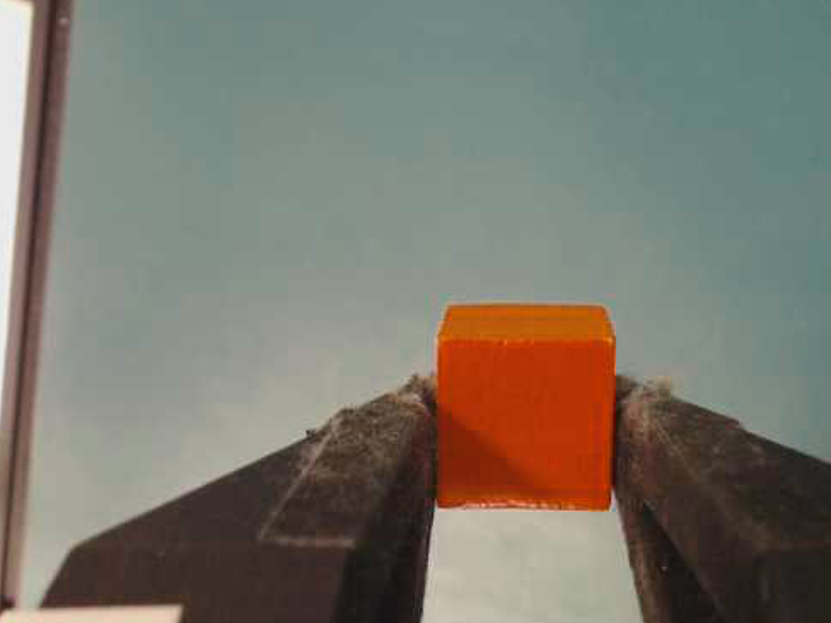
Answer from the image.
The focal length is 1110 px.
### Before I do anything, I need to know how wide the orange block is. (in millimeters)
Roughly 22 mm.

### The orange block — depth (millimeters)?
Roughly 135 mm.

